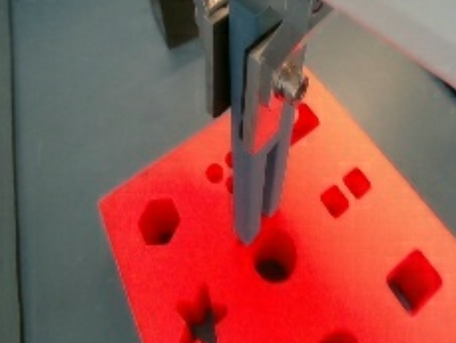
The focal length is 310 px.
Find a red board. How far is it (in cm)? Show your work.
Location: (353, 308)
Endpoints: (137, 330), (443, 226)
Span in pixels = √((443 − 137)² + (330 − 226)²) = 323 px
Actual span ≈ 23.9 cm
Depth = focal length × actual span ÷ span in pixels = 310 × 23.9 ÷ 323 = 22.9 cm
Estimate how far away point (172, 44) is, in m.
0.425
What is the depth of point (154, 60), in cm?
42.0
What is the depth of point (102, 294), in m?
0.288
